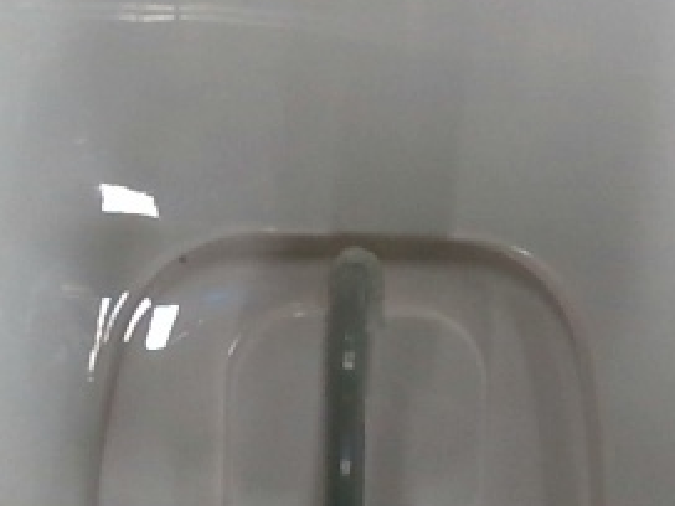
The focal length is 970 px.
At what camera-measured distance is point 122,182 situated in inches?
7.54

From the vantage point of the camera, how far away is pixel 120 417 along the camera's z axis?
0.635 ft

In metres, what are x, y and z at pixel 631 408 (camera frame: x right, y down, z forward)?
(0.062, 0.033, 0.199)

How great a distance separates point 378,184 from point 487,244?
0.085 feet

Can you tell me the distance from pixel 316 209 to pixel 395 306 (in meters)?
0.025

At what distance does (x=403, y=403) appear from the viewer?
0.642ft

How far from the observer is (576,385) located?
0.655 ft

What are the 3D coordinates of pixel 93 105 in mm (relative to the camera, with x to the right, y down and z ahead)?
(-47, -28, 189)

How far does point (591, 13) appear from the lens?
190 millimetres

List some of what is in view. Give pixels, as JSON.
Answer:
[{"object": "clear recessed handle", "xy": [348, 390]}]

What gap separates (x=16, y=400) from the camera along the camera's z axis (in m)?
0.191

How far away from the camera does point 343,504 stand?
0.165 metres

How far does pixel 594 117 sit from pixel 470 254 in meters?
0.038

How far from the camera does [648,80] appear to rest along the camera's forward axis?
7.54 inches

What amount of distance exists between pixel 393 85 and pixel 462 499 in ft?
0.282
